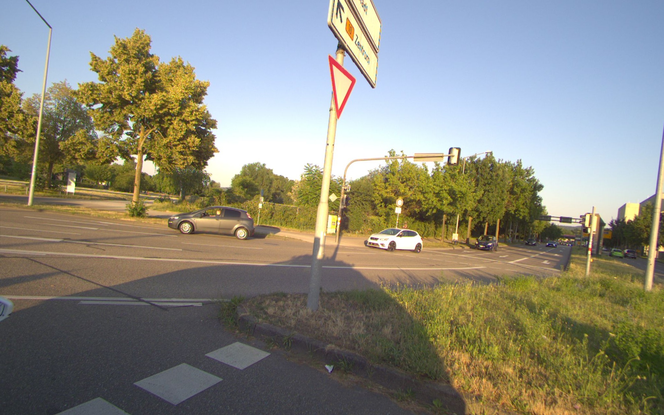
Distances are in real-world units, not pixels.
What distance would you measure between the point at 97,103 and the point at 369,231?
79.9 ft

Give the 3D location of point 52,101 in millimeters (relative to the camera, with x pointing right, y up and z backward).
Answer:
(-22692, 8960, -27507)

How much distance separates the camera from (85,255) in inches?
309

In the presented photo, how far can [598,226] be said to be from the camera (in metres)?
17.1

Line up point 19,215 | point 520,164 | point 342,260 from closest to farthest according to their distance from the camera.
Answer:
point 342,260
point 19,215
point 520,164

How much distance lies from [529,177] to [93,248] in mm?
60772

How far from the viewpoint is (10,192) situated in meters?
26.6

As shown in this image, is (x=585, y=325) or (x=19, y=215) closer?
(x=585, y=325)

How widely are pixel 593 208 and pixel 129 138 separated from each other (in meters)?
25.6

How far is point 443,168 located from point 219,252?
90.4 ft

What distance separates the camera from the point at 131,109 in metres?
18.3

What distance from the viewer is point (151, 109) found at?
17476mm

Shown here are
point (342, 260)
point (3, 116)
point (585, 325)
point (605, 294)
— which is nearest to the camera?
point (585, 325)

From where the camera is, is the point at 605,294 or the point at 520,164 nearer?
the point at 605,294

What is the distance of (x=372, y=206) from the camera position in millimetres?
37423

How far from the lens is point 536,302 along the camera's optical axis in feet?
23.7

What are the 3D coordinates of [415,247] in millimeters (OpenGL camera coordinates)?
(5263, -1874, -21882)

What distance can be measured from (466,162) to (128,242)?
128 ft

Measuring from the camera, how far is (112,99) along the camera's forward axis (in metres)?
17.6

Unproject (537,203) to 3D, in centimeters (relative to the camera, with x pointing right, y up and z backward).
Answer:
(3392, 215, -5672)

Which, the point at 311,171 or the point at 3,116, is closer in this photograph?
the point at 3,116

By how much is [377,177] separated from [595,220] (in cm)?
1856

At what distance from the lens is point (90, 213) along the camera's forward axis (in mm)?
19284
